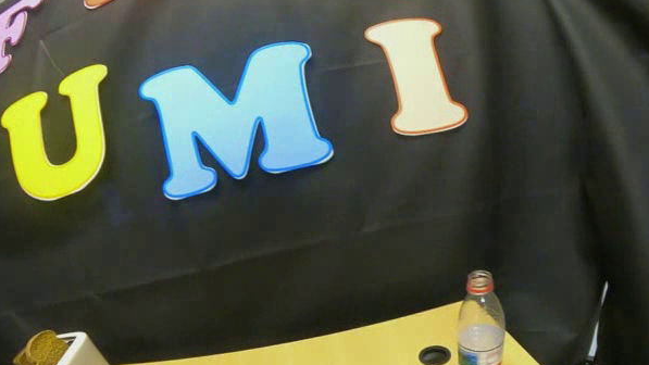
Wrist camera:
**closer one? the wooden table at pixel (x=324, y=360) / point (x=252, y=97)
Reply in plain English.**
Of the wooden table at pixel (x=324, y=360) and point (x=252, y=97), the one in front from the camera's view is the wooden table at pixel (x=324, y=360).

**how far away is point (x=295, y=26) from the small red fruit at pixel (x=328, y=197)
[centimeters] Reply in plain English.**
I can't answer that: there isn't a small red fruit in the photo.

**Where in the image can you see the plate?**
This photo doesn't show any plate.

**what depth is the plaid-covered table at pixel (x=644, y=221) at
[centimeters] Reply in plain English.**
I can't find the plaid-covered table in this picture.

